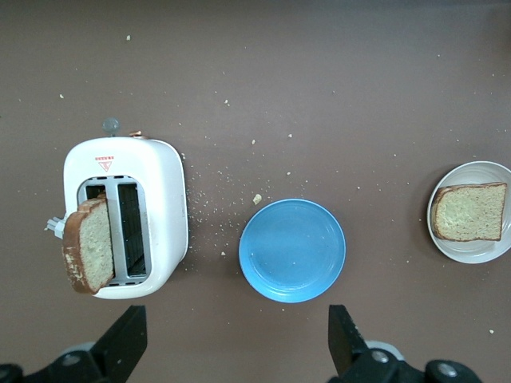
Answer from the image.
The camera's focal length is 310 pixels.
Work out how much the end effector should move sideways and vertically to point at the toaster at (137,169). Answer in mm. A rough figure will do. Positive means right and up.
(-147, 74)
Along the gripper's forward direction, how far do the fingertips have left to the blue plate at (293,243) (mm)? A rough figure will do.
418
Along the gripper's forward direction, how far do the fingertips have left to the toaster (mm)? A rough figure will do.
244
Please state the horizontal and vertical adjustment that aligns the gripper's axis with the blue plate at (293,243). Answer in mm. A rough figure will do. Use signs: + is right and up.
(76, -67)
